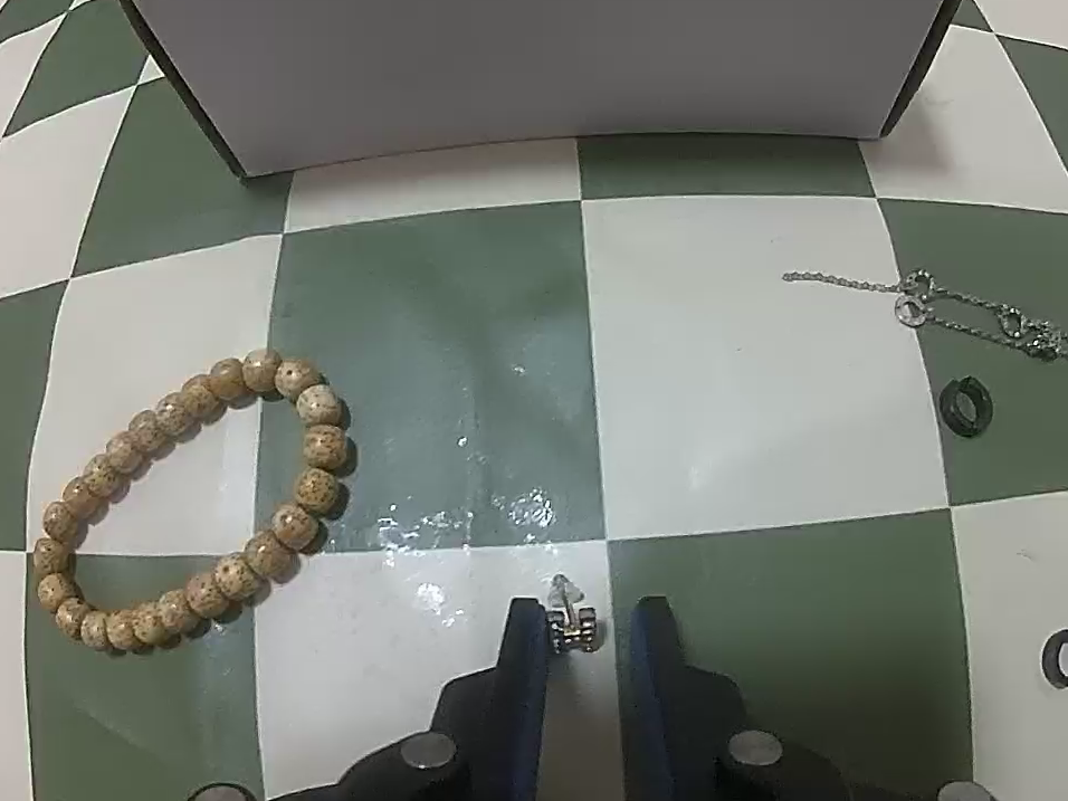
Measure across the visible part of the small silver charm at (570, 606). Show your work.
Real size ≈ 1.4 cm
Endpoints: (566, 577), (577, 649)
Size in the image = √((577 - 566)² + (649 - 577)²) = 73 px
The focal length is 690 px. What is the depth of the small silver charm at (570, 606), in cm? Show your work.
Distance = focal length × real size / size in the image = 690 × 1.4 / 73 = 13.2 cm
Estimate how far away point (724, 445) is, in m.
0.140
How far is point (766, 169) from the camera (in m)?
0.159
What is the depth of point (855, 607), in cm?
13.0
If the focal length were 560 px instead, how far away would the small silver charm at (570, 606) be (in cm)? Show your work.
Distance = focal length × real size / size in the image = 560 × 1.4 / 73 = 10.7 cm
